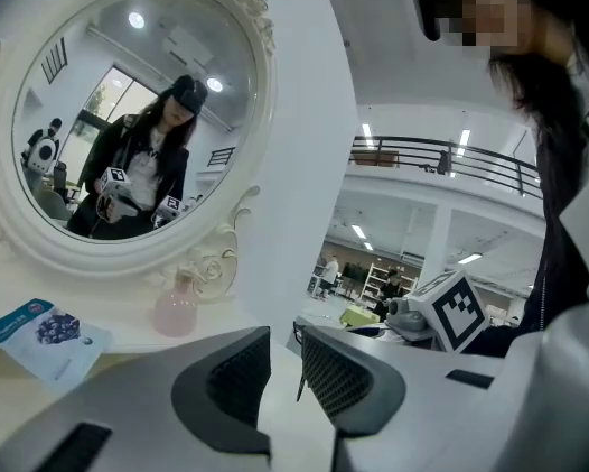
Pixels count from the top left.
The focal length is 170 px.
Find the distance between point column 169, row 222 and the camera. Report lengths in mm.
=> ~285mm
how far away is point column 419, row 188 from the camera in this shot
Report lengths in mm.
=> ~2259mm
How far apart are point column 376, row 173 and point column 265, row 122 in real space, point to point in mm?
=> ~2799mm
